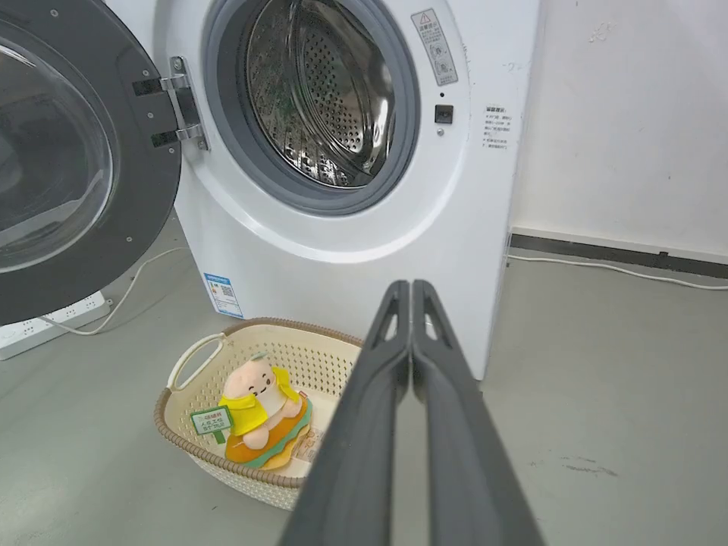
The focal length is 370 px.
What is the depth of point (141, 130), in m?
0.53
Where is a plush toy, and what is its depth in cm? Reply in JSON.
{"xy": [270, 410], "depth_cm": 54.5}
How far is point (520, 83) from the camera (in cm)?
40.1
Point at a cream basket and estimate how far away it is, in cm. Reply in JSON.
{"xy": [310, 349], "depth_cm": 64.7}
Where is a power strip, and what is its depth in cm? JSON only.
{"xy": [14, 338], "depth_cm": 79.7}
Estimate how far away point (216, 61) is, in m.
0.53
